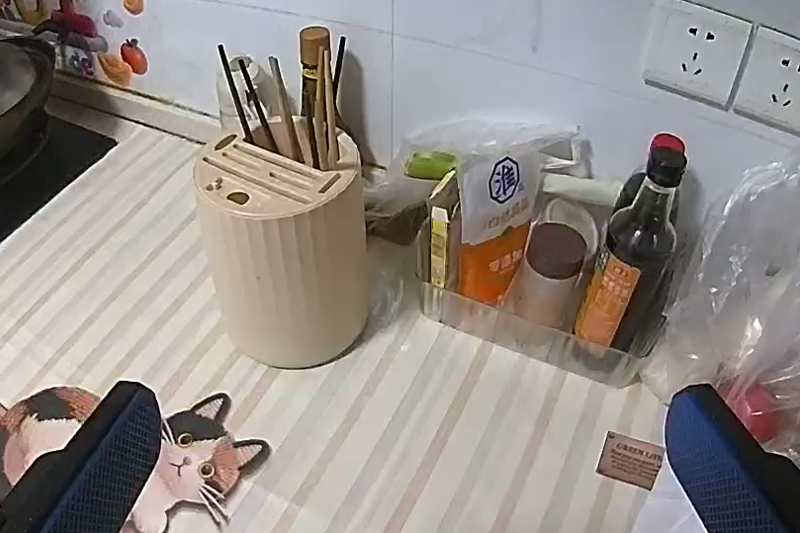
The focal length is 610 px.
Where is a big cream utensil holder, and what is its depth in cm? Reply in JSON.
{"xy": [281, 225], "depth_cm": 47.0}
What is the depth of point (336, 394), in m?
0.572
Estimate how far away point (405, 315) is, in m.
0.647
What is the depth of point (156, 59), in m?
0.825
